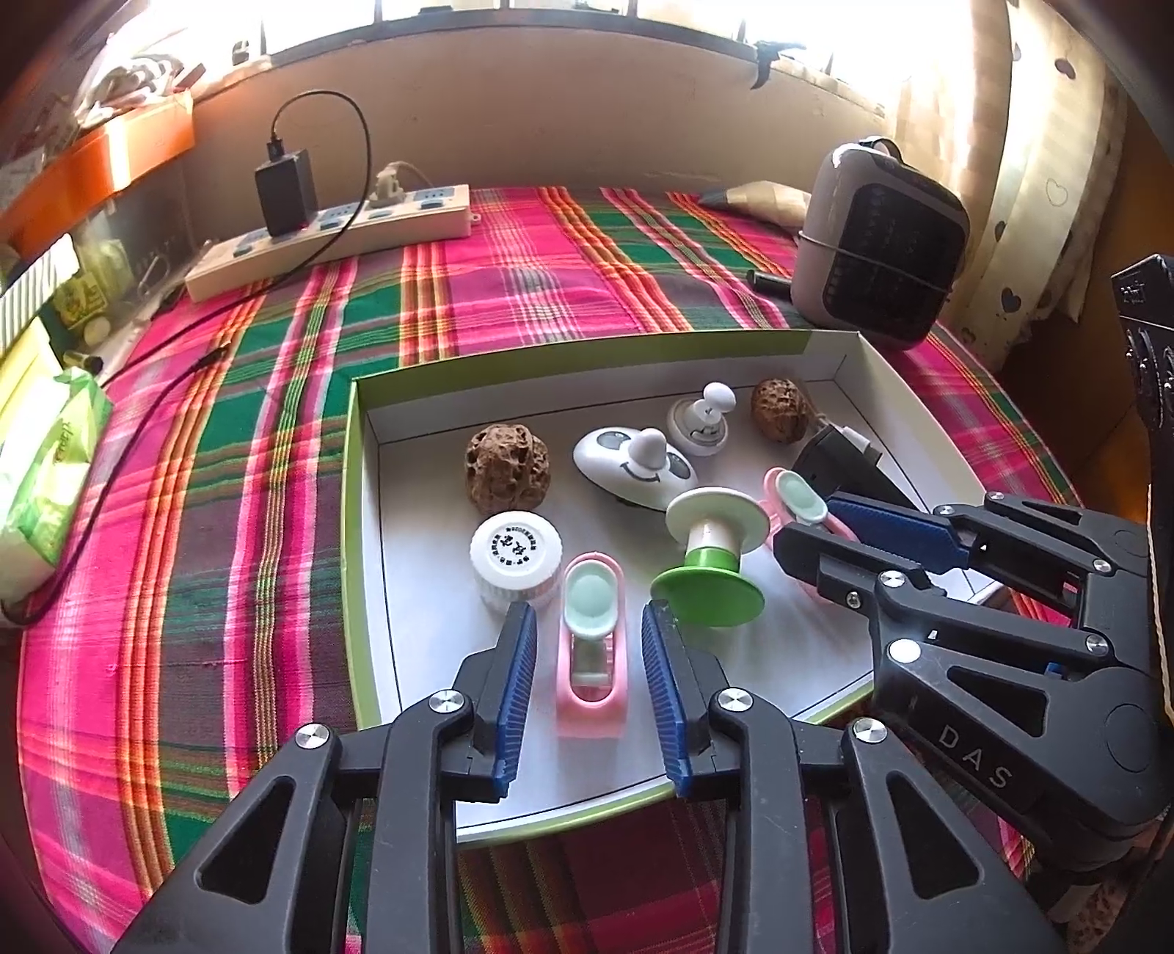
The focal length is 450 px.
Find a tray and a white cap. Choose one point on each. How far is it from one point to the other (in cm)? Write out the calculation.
Tray: at (353, 514), depth ≈ 11.7 cm
White cap: at (516, 547), depth ≈ 12.7 cm
Difference across the image ≈ 4.7 cm
Depth difference = 12.7 − 11.7 = 1.0 cm
Straight-line distance = √(difference across the image² + depth difference²) = √(4.7² + 1.0²) = 4.8 cm
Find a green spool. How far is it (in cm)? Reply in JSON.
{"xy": [709, 580], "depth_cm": 11.4}
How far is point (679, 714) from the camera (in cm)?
7.5
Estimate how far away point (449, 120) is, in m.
0.344
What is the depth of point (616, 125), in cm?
38.6
